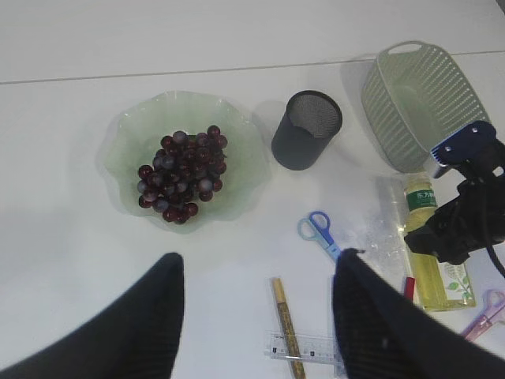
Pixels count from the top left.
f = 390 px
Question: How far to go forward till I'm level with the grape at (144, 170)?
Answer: That'd be 35.6 centimeters.

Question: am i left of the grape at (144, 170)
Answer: No

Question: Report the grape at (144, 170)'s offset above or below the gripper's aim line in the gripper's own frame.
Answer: The gripper should go 9.5 centimeters down.

